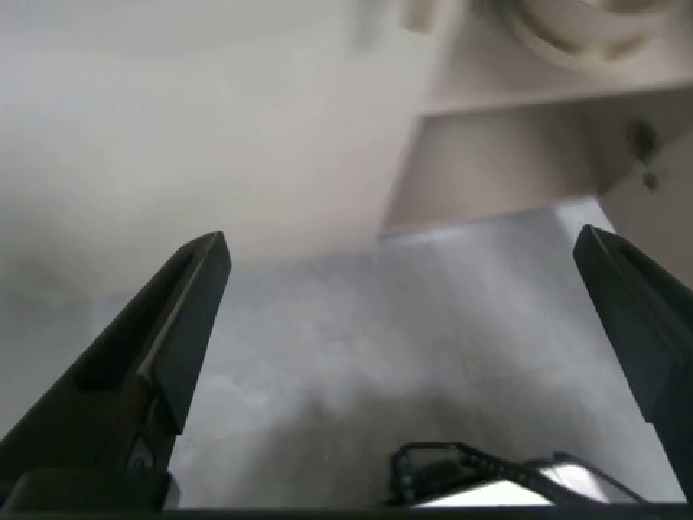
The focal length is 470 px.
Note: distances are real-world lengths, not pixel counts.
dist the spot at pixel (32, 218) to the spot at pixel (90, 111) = 17.1 cm
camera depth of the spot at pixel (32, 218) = 40.5 cm
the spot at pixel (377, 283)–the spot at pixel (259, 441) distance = 30.5 cm
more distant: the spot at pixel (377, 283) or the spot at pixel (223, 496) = the spot at pixel (377, 283)
